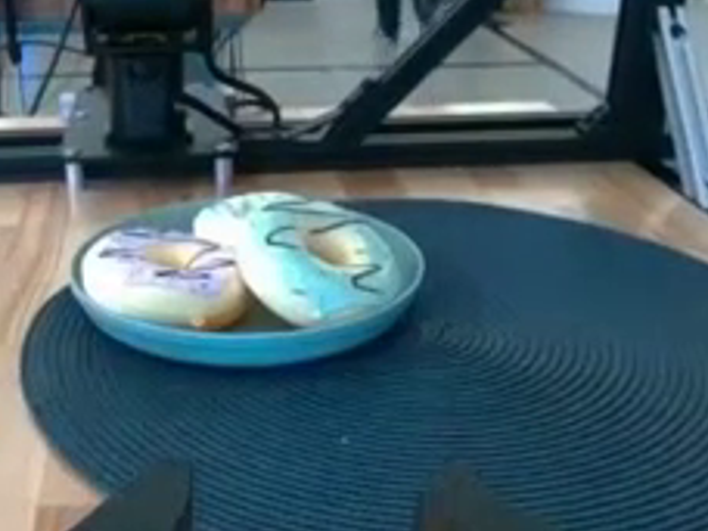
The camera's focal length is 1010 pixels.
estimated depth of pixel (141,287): 48.3 centimetres
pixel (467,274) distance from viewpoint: 58.1 centimetres
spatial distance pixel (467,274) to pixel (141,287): 19.3 centimetres
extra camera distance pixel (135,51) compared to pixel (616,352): 19.8 centimetres
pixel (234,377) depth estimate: 46.4 centimetres
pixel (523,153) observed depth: 79.8 centimetres
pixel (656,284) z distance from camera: 57.9 centimetres
